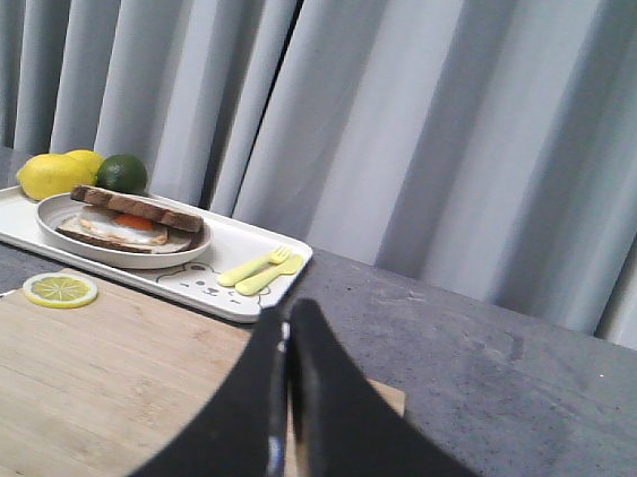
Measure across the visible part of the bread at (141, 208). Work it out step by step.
Real size: about 14.5 cm
Endpoints: (73, 189), (201, 225)
Apparent size = sqrt((201 - 73)^2 + (225 - 189)^2) = 133 px
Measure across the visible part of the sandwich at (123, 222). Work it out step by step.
Real size: about 13.4 cm
Endpoints: (78, 211), (195, 240)
Apparent size = sqrt((195 - 78)^2 + (240 - 211)^2) = 121 px
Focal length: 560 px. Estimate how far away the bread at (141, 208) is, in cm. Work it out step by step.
Distance from the camera = focal length * real size / apparent size = 560 * 14.5 / 133 = 61.1 cm
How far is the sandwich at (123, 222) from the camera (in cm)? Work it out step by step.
Distance from the camera = focal length * real size / apparent size = 560 * 13.4 / 121 = 62.0 cm
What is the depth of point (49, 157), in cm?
71.1
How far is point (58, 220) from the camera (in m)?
0.633
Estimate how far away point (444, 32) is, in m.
0.727
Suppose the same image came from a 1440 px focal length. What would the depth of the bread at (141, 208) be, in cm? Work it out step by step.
Distance from the camera = focal length * real size / apparent size = 1440 * 14.5 / 133 = 157.0 cm
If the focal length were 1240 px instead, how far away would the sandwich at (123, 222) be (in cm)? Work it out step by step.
Distance from the camera = focal length * real size / apparent size = 1240 * 13.4 / 121 = 137.3 cm
